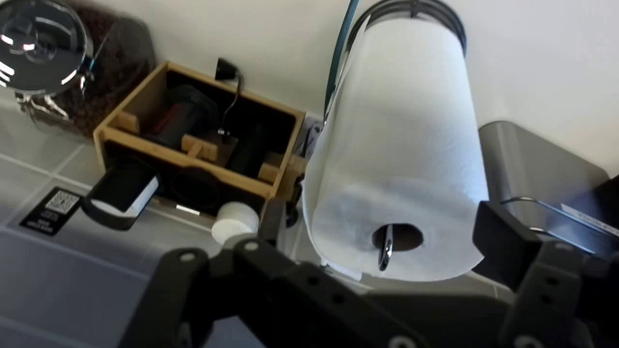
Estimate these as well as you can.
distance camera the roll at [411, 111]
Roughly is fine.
Close to 28 cm.

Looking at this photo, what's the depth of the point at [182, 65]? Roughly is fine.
60 cm from the camera.

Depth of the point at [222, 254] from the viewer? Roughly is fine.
Around 12 cm.

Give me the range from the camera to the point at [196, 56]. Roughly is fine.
It's roughly 58 cm from the lens.

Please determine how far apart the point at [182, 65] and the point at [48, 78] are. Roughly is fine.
It's about 20 cm.

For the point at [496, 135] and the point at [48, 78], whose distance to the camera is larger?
My answer is the point at [496, 135].

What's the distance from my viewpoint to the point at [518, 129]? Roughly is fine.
55 cm.

